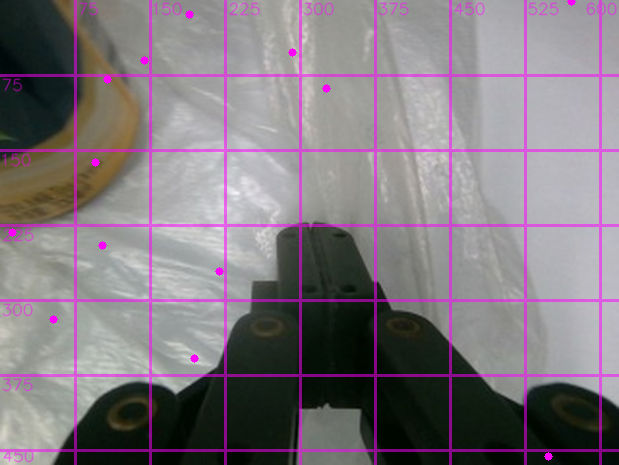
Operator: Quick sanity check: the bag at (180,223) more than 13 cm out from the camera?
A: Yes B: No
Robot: B: No
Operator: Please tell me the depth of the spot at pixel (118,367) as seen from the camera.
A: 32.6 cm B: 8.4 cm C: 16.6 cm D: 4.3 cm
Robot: B: 8.4 cm
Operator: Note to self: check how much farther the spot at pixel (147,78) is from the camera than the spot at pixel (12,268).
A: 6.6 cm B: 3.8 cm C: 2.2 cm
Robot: B: 3.8 cm
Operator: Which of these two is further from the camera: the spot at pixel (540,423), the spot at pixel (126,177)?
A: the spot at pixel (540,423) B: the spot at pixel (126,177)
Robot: B: the spot at pixel (126,177)
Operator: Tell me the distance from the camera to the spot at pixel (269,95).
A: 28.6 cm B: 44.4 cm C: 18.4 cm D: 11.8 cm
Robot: D: 11.8 cm
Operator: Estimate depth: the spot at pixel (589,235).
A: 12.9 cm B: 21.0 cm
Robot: A: 12.9 cm
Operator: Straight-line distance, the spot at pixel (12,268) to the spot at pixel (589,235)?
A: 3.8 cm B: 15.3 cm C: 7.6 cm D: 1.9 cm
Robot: B: 15.3 cm
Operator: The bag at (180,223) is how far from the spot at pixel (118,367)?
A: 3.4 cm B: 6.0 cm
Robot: A: 3.4 cm
